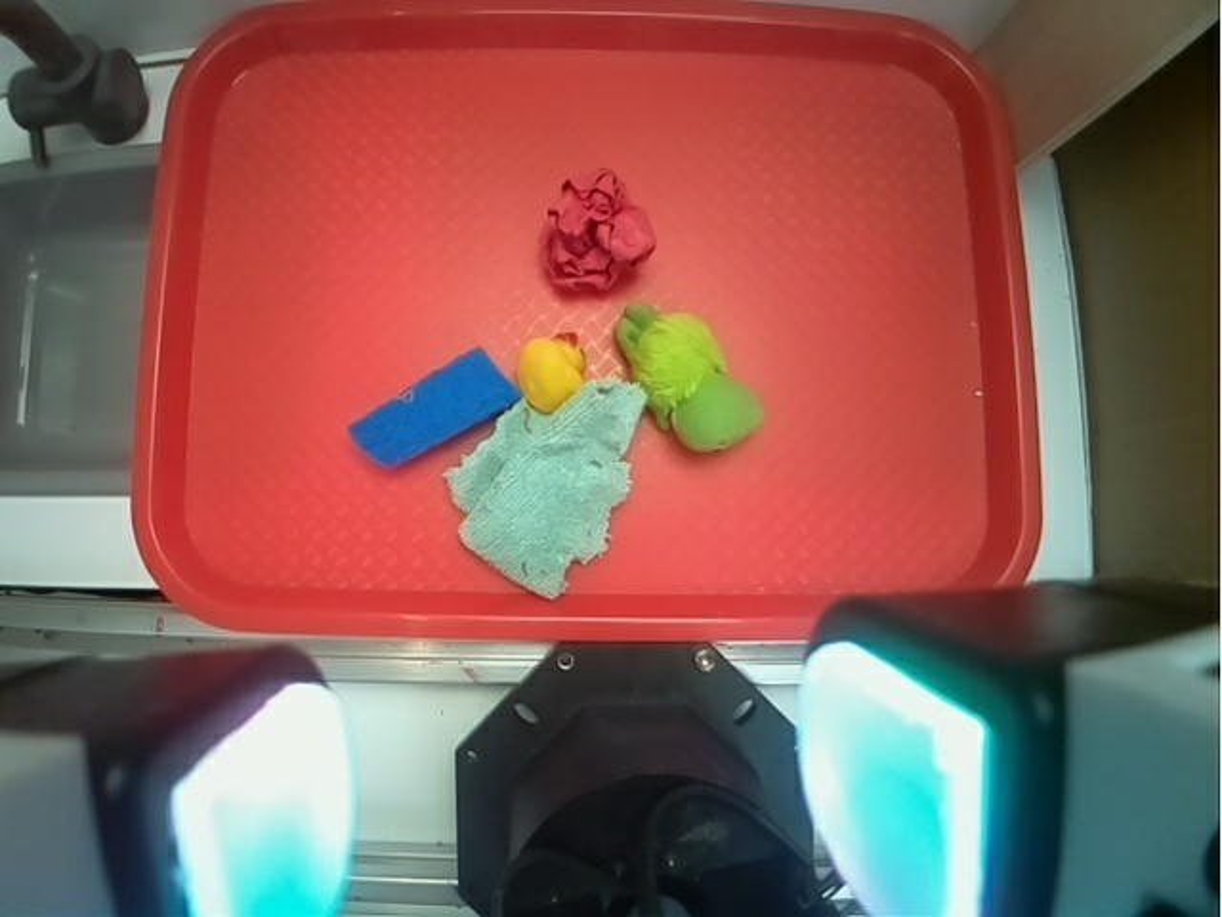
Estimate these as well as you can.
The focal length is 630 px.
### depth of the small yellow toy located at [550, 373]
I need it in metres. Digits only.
0.259

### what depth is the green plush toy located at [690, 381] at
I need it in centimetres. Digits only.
25.4

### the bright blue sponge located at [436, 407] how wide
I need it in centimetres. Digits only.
2.7

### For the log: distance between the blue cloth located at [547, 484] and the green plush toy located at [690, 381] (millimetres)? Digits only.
71

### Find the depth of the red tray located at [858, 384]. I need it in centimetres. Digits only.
29.3

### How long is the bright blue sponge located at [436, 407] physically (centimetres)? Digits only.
6.9

